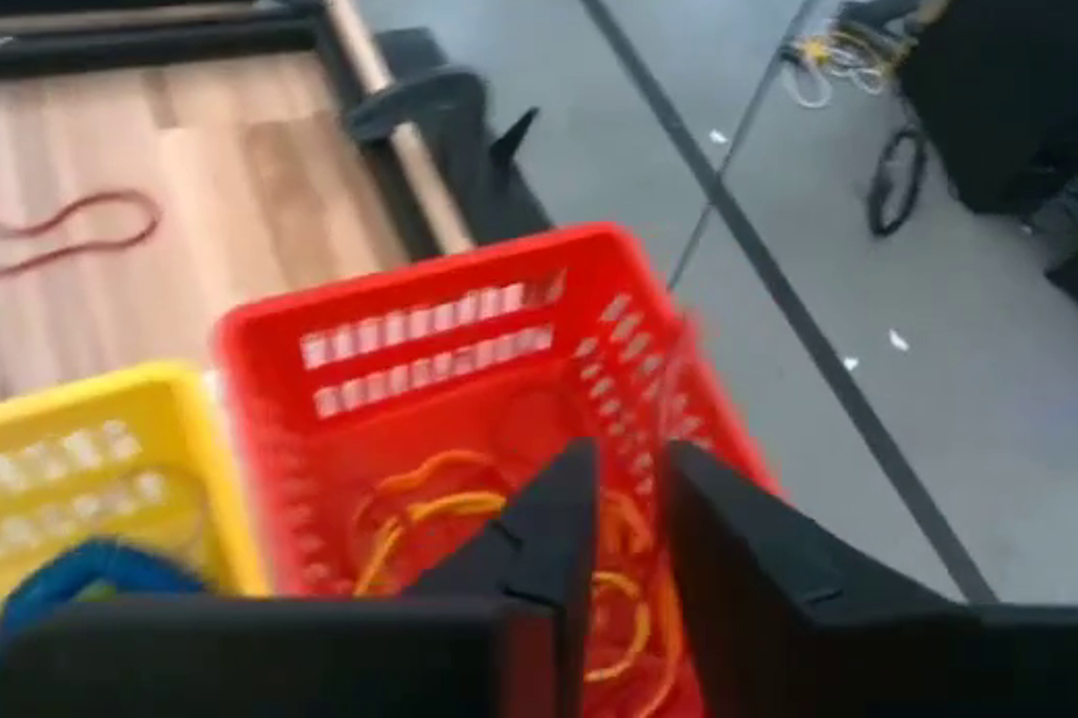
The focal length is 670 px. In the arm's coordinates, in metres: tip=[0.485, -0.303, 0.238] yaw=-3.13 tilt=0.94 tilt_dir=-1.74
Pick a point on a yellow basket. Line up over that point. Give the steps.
Yellow basket: pixel (94, 458)
Spot straight below the gripper: (472, 660)
Gap right in the picture ~ -0.108 m
Gap up in the picture ~ 0.016 m
Picture right, in the arm's axes = (cos(yaw), sin(yaw)) = (cos(-3.13), sin(-3.13)) = (-1.000, -0.012)
Picture up, in the arm's axes = (-sin(yaw), cos(yaw)) = (0.012, -1.000)
Move = gap right * picture right + gap up * picture up = -0.108 * (-1.000, -0.012) + 0.016 * (0.012, -1.000) = (0.108, -0.015) m
Target = tip + move = (0.485, -0.303) + (0.108, -0.015) = (0.593, -0.318) m
Distance to move = sqrt(0.108**2 + (-0.015)**2) = 0.109 m
Lined up already (within 0.02 m)? 0.109 >= 0.02, so no
